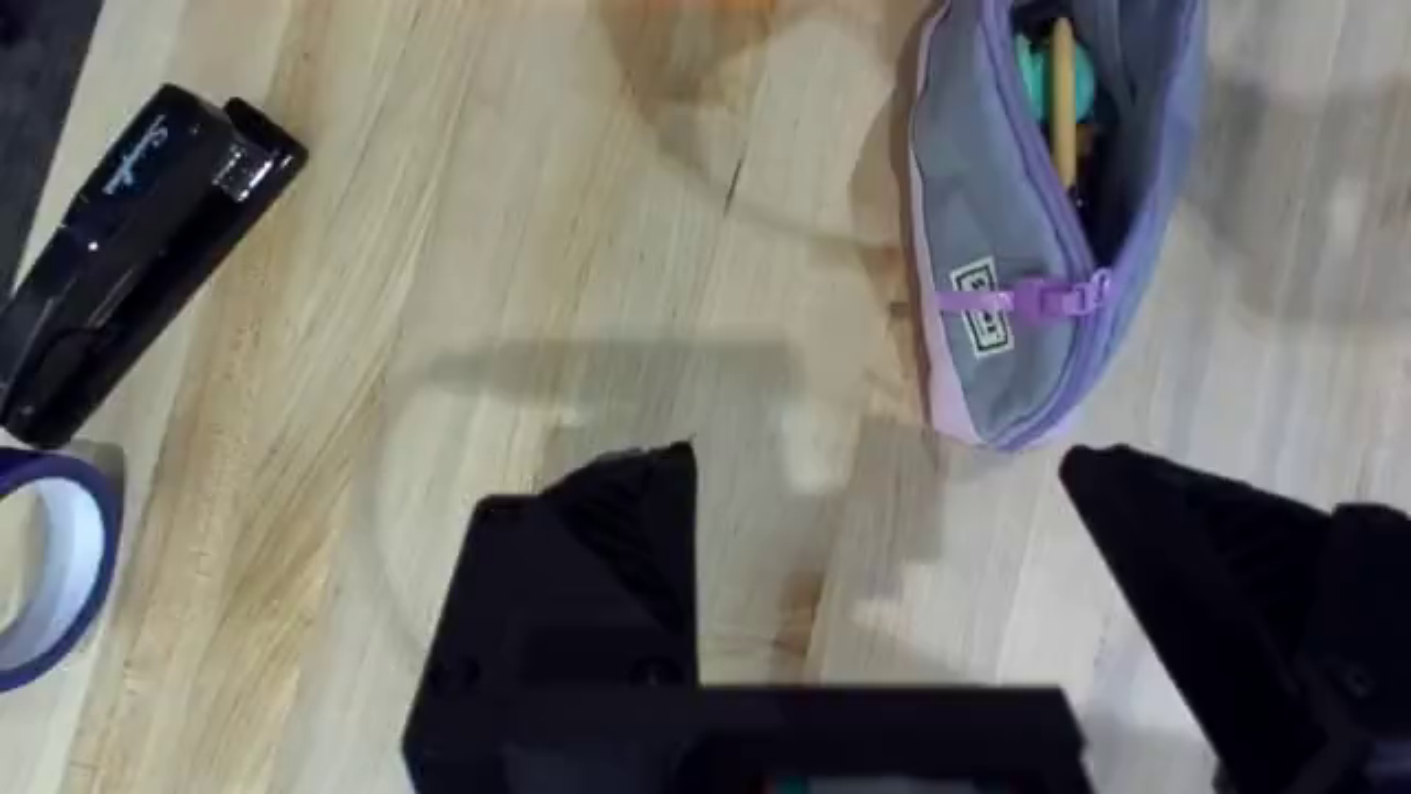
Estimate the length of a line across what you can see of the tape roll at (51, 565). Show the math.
Actual size ~ 9.1 cm
Opposite edges: (60, 455), (60, 660)
Apparent size = 660 - 455 = 205 px
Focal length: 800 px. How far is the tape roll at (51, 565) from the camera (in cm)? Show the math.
Distance = focal length * actual size / apparent size = 800 * 9.1 / 205 = 35.5 cm
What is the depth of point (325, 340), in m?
0.382
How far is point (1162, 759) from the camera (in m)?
0.388
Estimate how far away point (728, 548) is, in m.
0.384
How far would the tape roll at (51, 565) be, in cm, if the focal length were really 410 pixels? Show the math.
Distance = focal length * actual size / apparent size = 410 * 9.1 / 205 = 18.2 cm
